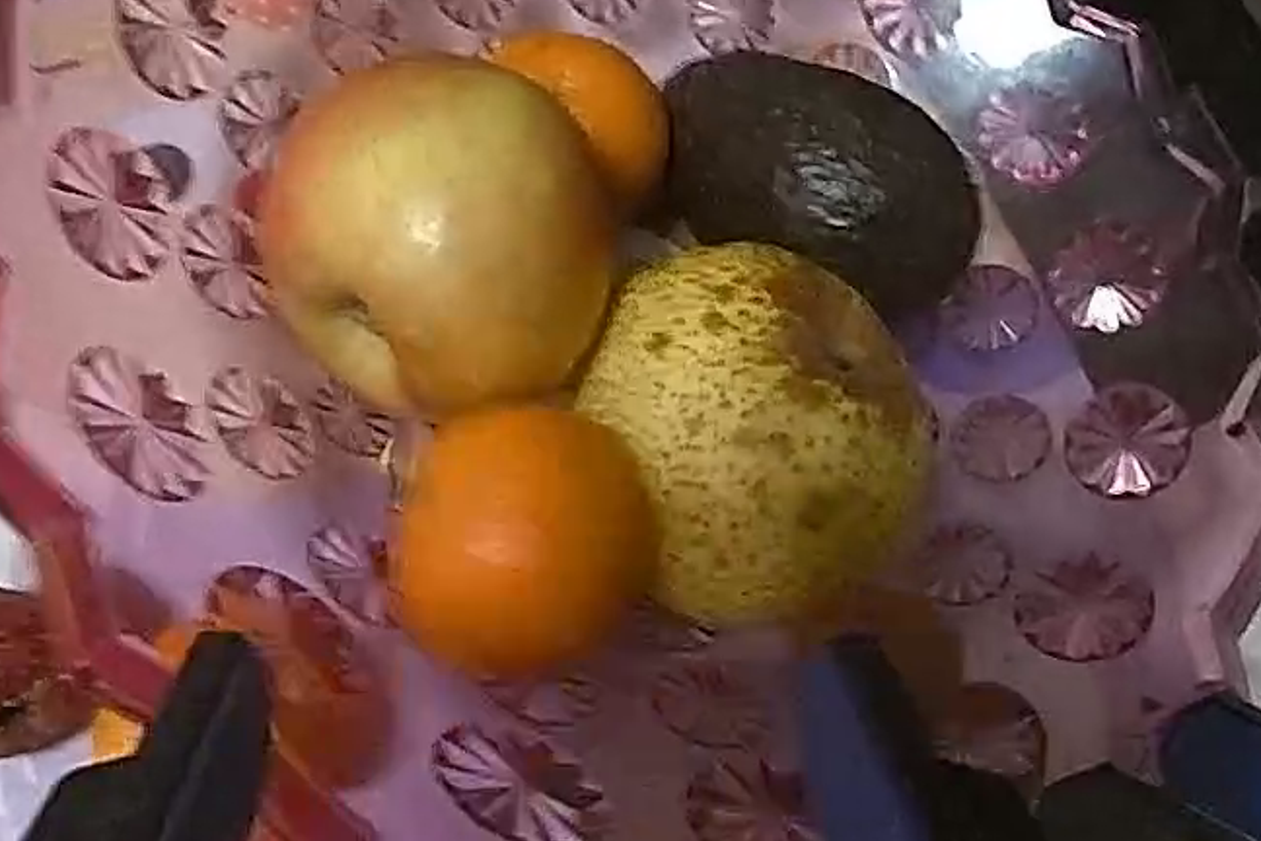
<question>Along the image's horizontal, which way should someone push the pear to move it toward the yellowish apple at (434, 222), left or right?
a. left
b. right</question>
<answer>a</answer>
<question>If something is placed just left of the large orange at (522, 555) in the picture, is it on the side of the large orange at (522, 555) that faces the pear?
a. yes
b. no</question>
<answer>b</answer>
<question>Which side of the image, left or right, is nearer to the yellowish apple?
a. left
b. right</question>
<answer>a</answer>
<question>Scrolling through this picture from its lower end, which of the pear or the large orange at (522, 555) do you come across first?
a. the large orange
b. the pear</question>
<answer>a</answer>
